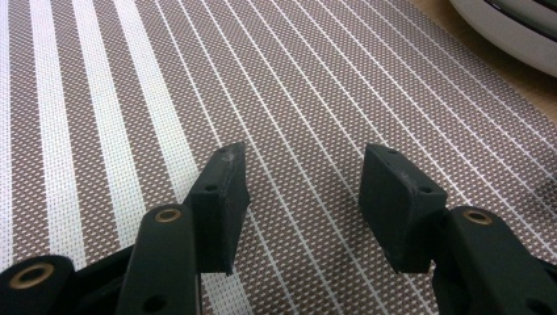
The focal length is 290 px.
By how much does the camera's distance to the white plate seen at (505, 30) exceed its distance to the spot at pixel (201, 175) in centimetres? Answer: about 4.3 cm
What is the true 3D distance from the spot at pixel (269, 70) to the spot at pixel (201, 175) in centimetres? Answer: about 8.2 cm
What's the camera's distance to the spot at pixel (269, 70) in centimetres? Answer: about 14.3 cm
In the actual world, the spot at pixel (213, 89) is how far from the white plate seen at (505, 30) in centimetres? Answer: about 13.1 cm
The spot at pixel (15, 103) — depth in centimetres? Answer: about 13.1 cm
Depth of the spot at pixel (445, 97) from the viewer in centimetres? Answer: about 13.4 cm
